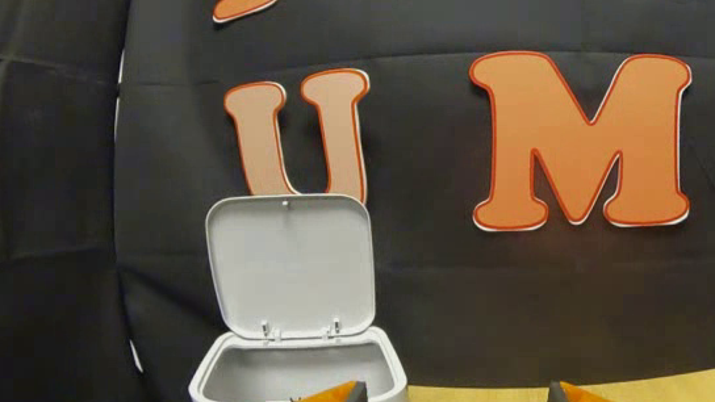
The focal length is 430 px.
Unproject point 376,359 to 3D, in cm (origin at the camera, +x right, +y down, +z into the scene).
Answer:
(1.7, 24.7, 54.3)

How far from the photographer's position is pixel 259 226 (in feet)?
1.71

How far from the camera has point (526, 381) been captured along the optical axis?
73.2cm

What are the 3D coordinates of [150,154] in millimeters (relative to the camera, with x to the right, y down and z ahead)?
(-481, -112, 879)

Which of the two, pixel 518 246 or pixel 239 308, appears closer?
pixel 239 308

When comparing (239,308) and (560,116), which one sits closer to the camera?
(239,308)

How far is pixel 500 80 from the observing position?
0.63 meters

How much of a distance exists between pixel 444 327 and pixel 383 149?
15.67 inches

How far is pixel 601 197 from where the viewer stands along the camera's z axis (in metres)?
0.60

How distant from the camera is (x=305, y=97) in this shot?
736 millimetres

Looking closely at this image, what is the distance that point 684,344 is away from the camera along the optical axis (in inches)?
23.45

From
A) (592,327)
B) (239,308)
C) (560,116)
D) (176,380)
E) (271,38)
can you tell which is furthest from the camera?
(176,380)

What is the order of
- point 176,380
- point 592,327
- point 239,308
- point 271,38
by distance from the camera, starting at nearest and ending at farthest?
1. point 239,308
2. point 592,327
3. point 271,38
4. point 176,380

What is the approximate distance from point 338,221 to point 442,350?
43.0 centimetres

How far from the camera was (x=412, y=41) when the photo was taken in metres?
0.69

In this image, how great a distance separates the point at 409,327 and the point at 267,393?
335 millimetres

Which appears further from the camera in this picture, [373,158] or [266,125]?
[266,125]

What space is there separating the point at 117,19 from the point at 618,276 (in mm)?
1281

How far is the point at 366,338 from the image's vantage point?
540 millimetres

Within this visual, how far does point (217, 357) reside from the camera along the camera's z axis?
18.11 inches

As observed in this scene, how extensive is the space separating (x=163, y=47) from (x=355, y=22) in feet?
1.62

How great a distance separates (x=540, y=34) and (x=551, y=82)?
3.96 inches

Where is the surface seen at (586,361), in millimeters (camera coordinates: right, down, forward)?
(430, 372, 681)
